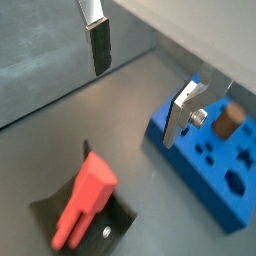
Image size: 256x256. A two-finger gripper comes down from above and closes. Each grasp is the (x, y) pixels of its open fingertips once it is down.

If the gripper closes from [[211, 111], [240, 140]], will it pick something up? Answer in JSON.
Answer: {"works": true}

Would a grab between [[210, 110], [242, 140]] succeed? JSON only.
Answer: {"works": true}

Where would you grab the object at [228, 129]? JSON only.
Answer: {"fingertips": [[215, 112], [238, 137]]}

